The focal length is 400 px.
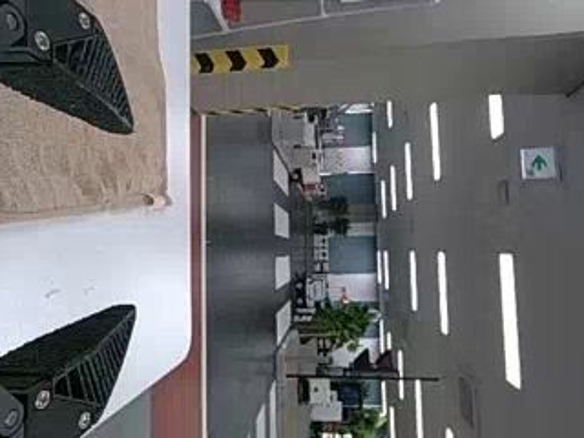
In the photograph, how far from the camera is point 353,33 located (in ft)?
7.159

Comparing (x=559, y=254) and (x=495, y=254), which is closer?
(x=559, y=254)

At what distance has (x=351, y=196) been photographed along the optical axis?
1177.9 cm

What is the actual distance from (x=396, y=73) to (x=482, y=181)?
8.510ft

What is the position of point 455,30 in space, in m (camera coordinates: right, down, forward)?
(0.871, -1.010, 2.114)

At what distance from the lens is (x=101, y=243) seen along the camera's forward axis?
40.4cm

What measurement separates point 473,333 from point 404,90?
3495 millimetres

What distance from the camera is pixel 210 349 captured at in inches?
129.95

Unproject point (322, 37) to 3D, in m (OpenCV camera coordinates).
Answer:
(0.167, -1.014, 2.204)

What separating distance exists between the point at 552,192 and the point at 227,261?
2.806 meters

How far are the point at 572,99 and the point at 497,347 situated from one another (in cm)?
261.9

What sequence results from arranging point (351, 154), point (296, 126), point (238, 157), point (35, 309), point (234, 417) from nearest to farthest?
1. point (35, 309)
2. point (234, 417)
3. point (238, 157)
4. point (296, 126)
5. point (351, 154)

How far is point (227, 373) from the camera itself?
12.143 ft

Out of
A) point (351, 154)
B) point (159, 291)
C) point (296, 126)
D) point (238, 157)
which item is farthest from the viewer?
point (351, 154)

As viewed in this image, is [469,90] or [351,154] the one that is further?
[351,154]

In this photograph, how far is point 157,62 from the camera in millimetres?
514

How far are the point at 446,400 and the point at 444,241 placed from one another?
240.4cm

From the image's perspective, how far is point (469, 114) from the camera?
488.9 cm

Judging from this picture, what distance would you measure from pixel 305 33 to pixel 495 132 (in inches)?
104.94

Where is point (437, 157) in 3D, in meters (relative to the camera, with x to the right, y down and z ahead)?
(2.324, -0.981, 6.384)

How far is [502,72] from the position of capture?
2475 millimetres

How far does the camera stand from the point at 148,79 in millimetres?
492
